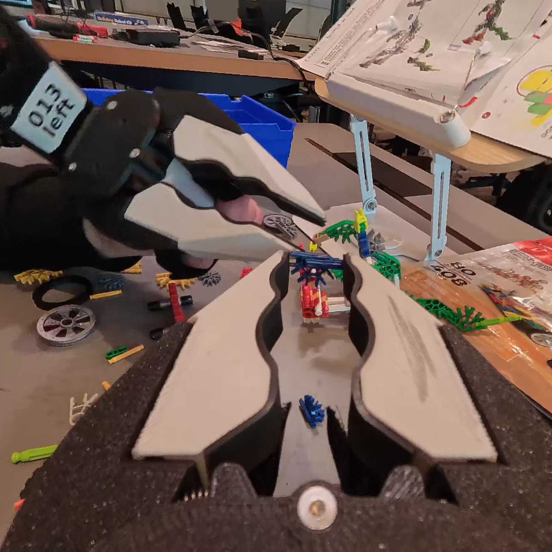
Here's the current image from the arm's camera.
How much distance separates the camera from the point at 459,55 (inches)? The point at 459,55 lies at roughly 11.8 inches from the camera.
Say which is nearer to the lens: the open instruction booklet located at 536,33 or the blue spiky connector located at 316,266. Of the open instruction booklet located at 536,33 and the blue spiky connector located at 316,266, the lower depth value goes to the blue spiky connector.
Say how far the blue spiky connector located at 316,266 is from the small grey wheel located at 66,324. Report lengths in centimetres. The 3D distance between the blue spiky connector located at 316,266 and the small grey wheel located at 66,324 comes to 24.5 centimetres.
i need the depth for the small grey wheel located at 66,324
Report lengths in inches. The camera sees the small grey wheel located at 66,324 at a depth of 11.9 inches.
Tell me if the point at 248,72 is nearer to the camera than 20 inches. no
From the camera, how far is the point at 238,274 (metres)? Along the camera's viewing axis, the point at 238,274 is 0.382 metres out.
